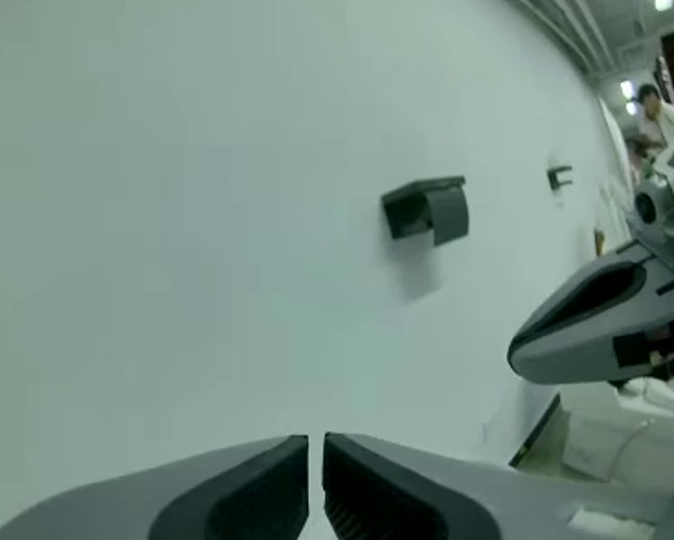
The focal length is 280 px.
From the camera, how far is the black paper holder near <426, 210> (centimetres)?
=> Somewhere near 51.3 centimetres.
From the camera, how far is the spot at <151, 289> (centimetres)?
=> About 35.8 centimetres.
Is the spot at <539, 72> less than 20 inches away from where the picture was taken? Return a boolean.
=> False
